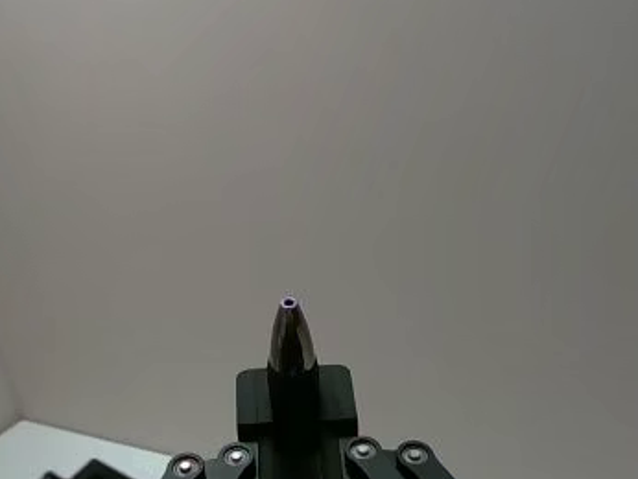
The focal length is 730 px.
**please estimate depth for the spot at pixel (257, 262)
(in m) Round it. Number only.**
0.61

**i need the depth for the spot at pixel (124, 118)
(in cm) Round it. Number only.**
61

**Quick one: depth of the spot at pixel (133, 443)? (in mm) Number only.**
839

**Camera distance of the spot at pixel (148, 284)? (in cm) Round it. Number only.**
70

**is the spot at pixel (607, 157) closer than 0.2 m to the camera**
No

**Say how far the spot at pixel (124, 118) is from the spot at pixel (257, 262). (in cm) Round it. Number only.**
17

